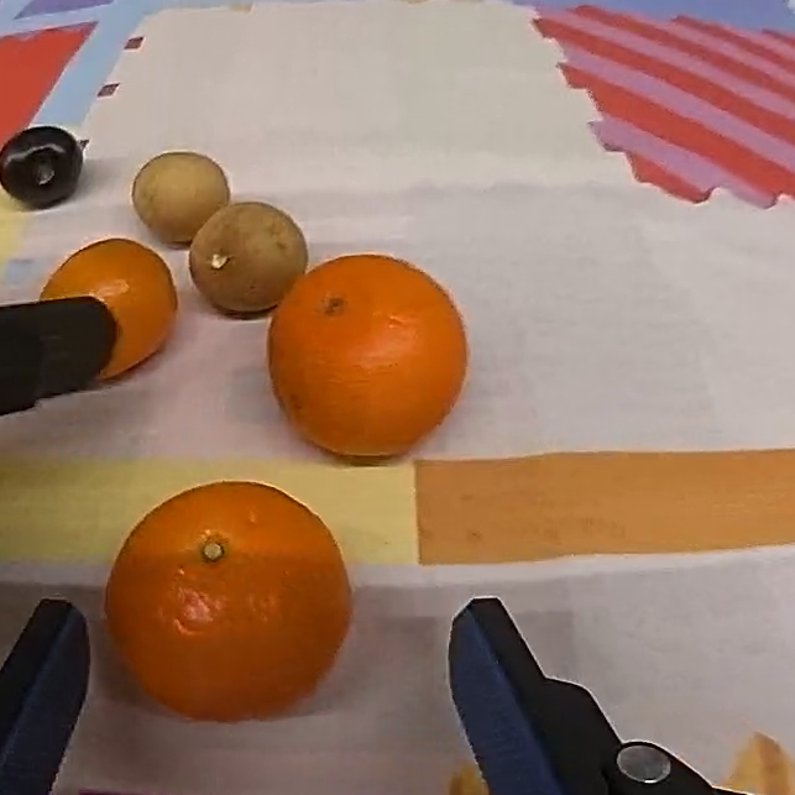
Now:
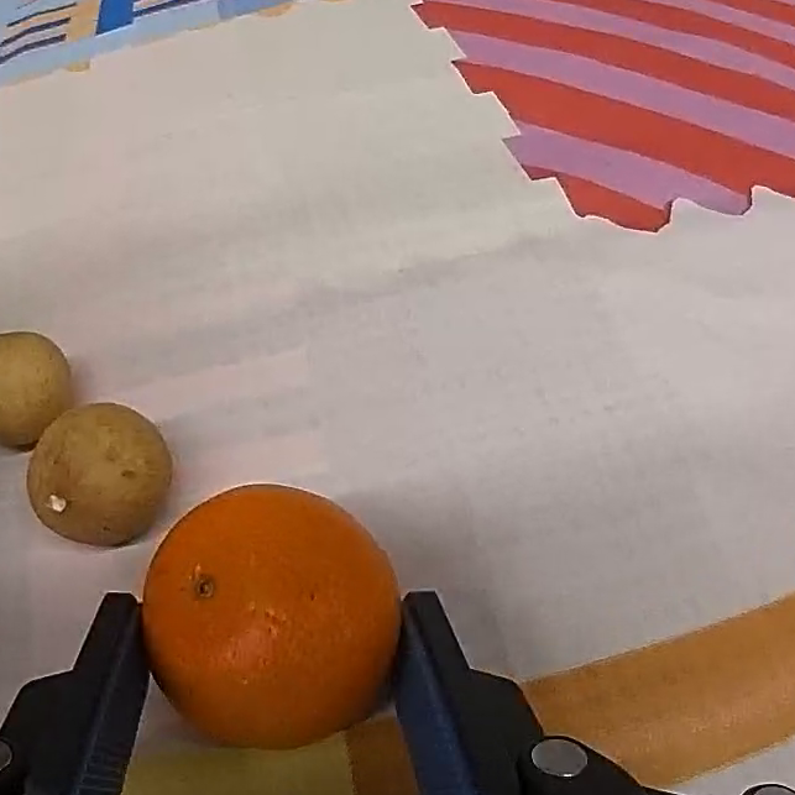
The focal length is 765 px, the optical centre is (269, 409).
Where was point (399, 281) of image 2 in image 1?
[490, 192]
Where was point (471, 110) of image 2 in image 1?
[565, 98]
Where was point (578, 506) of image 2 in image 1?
[606, 353]
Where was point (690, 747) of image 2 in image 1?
[669, 530]
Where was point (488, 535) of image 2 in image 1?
[536, 357]
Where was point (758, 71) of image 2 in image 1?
out of view
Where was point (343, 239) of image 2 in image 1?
[450, 158]
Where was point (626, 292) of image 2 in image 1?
[663, 234]
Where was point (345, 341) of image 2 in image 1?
[443, 221]
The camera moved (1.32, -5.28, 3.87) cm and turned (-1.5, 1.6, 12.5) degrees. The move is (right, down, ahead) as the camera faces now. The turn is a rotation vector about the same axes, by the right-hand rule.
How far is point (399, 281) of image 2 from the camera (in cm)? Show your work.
Match in image 1: (490, 192)
Lens distortion: too large to triangulate
Estimated depth ~ 17.7 cm
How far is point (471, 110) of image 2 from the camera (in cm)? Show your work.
Match in image 1: (565, 98)
Lens distortion: too large to triangulate
Estimated depth ~ 21.4 cm
